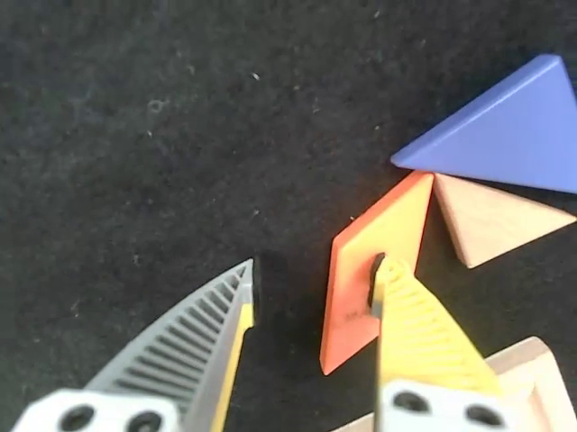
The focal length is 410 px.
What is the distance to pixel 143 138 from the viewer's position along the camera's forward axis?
10.9 centimetres

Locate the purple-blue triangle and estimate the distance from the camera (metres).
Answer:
[505,136], 0.111 metres

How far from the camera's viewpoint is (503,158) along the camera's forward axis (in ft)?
0.370

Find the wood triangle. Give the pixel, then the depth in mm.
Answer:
[491,221], 120 mm

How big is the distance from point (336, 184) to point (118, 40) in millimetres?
68

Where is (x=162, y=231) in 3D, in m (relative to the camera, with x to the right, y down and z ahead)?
(-0.034, 0.006, 0.120)

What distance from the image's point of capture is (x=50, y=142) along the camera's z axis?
0.354 ft

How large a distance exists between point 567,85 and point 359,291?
79 millimetres

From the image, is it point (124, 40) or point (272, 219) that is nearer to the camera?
point (124, 40)

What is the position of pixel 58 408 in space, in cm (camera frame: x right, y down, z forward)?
(-3.7, 3.3, 7.0)

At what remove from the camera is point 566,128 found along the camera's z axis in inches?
4.38

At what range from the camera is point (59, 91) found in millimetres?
103

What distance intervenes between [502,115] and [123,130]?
0.100 metres

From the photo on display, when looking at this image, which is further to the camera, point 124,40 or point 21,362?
point 21,362

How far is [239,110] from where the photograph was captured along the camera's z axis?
0.356 feet

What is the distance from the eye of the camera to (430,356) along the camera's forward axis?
87mm

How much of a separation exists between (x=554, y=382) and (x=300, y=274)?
4.21 inches

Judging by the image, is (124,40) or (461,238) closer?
(124,40)

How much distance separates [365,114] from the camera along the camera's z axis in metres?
0.112
